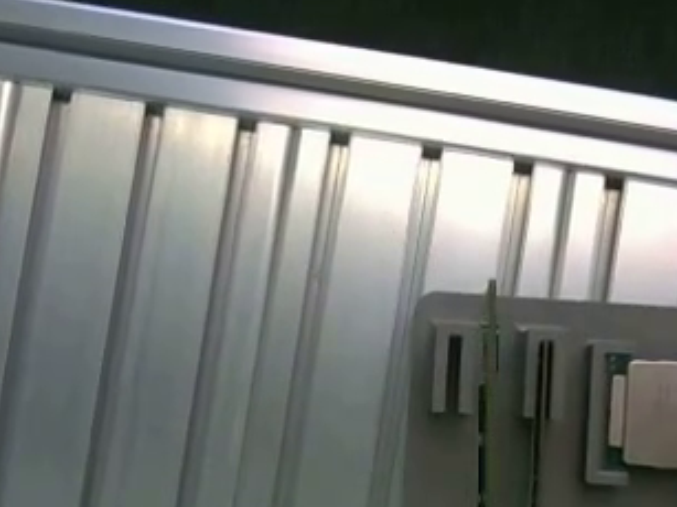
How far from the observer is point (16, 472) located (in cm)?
37.0

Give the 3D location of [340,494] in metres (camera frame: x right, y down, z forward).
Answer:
(0.001, 0.101, 0.358)

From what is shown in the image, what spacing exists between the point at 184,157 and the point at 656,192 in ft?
0.665

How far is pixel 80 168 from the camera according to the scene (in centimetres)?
38.7

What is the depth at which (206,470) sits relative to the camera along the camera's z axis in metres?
0.364

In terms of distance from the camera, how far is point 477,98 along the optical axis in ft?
1.242

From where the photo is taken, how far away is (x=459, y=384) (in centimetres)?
34.1

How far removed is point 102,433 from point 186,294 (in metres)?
0.068

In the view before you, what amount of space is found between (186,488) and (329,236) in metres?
0.121

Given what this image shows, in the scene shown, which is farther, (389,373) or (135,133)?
(135,133)

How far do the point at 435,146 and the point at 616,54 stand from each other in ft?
3.072

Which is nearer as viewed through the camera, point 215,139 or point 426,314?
point 426,314

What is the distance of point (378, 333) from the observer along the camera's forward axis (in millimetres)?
367

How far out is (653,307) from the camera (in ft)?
1.161

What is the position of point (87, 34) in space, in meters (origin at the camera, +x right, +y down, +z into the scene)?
(-0.105, -0.091, 0.393)

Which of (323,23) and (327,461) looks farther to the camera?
(323,23)

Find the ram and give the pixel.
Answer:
(488, 483)

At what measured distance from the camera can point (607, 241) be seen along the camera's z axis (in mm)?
369
